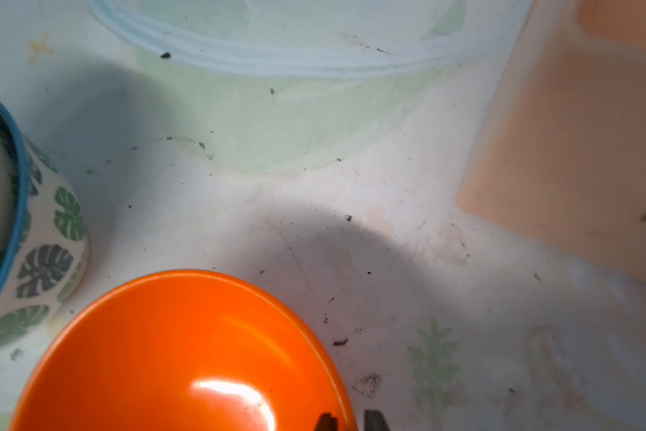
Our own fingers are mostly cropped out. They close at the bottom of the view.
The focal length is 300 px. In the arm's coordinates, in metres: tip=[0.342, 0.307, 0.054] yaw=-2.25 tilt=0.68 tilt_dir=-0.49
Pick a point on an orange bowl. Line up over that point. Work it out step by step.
Orange bowl: at (173, 392)
Where the gripper would land: (344, 423)
Offset right in the picture ≈ -0.069 m
Offset up in the picture ≈ 0.003 m
Picture right, in the arm's axes = (cos(yaw), sin(yaw)) = (cos(-2.25), sin(-2.25)) = (-0.628, -0.778)
Picture up, in the arm's axes = (-sin(yaw), cos(yaw)) = (0.778, -0.628)
Move = offset right × picture right + offset up × picture up = -0.069 × (-0.628, -0.778) + 0.003 × (0.778, -0.628) = (0.046, 0.052) m
Goal = tip + move = (0.342, 0.307) + (0.046, 0.052) = (0.388, 0.359) m
Distance to move = √(0.046² + 0.052²) = 0.069 m
Lined up to begin with (within 0.02 m)? 0.069 ≥ 0.02, so no
